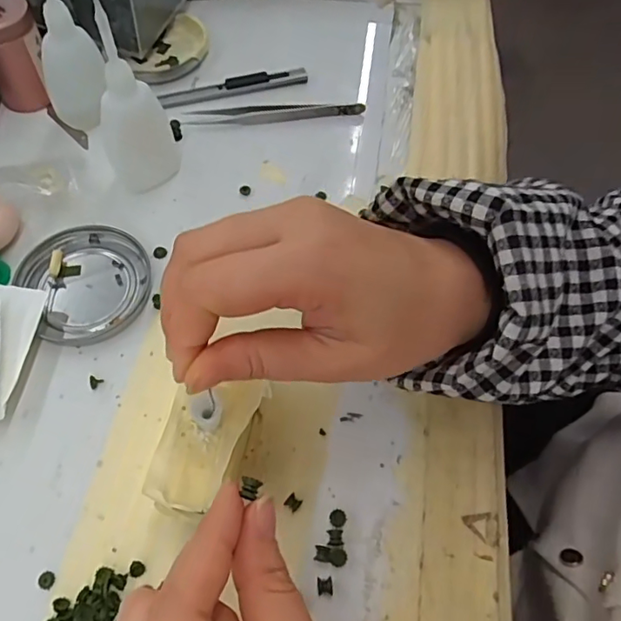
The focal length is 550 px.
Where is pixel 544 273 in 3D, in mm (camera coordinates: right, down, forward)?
(88, -14, 217)

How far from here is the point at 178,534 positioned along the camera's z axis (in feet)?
0.820

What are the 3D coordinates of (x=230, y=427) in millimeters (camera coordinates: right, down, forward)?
(-37, 54, 246)

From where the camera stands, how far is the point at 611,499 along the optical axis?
0.327 meters

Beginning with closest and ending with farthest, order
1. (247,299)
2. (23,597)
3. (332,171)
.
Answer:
1. (247,299)
2. (23,597)
3. (332,171)

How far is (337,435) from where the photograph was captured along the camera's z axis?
10.98 inches

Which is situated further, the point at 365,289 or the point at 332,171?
the point at 332,171

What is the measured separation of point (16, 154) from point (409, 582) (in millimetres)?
359

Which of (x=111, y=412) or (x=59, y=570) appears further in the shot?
(x=111, y=412)

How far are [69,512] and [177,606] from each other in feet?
0.447

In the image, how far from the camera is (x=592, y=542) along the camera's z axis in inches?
12.25

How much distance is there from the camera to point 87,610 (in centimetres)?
22.8

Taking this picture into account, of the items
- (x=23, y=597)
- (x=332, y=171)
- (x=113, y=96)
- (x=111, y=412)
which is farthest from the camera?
(x=332, y=171)

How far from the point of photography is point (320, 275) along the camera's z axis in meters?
0.183

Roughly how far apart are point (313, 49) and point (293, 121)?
12.7 cm

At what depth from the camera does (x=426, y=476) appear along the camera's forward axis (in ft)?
0.893

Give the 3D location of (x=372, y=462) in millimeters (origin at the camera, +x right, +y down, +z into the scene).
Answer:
(30, 76, 274)

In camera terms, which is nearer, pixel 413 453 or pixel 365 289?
pixel 365 289

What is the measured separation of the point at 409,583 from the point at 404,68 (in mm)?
355

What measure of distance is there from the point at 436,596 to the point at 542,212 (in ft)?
0.556

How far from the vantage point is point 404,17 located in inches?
18.25

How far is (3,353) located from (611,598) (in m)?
0.310

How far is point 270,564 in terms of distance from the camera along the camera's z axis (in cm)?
16.9
